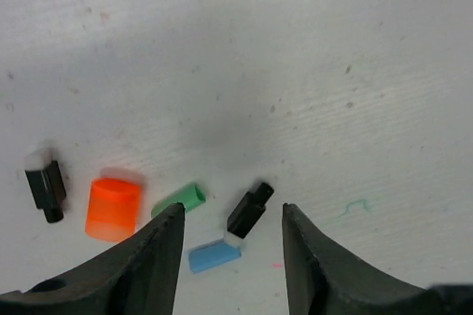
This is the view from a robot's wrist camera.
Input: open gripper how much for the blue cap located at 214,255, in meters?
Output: 0.014 meters.
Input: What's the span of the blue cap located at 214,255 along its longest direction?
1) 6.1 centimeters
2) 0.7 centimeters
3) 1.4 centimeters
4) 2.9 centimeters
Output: 4)
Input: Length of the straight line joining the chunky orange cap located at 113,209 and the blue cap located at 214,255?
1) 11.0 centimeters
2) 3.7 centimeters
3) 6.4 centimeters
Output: 3)
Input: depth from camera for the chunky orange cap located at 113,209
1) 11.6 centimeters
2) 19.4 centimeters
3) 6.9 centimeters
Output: 2)
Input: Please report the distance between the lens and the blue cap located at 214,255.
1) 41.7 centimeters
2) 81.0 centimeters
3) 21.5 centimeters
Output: 3)
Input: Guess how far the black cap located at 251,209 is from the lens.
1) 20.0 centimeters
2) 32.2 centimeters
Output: 1)
